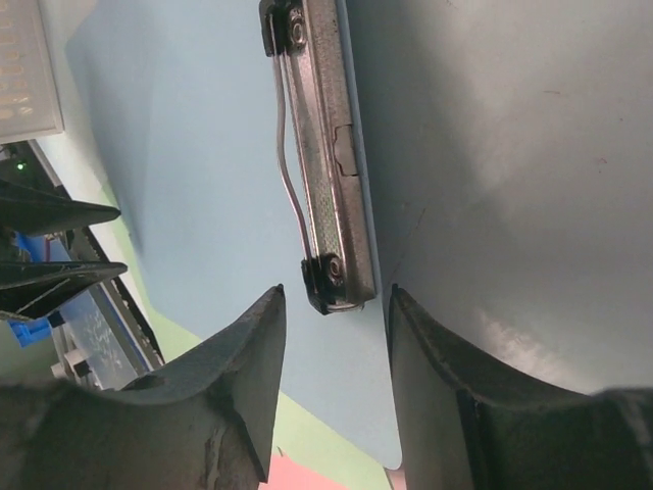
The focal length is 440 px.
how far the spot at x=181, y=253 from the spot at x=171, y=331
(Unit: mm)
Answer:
110 millimetres
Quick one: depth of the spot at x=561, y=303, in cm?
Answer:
11.4 centimetres
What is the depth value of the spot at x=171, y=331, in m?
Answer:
0.376 metres
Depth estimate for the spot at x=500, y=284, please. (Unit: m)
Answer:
0.125 metres
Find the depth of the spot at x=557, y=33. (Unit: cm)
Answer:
9.2 centimetres
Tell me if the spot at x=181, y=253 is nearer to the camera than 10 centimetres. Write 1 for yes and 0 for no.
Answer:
0
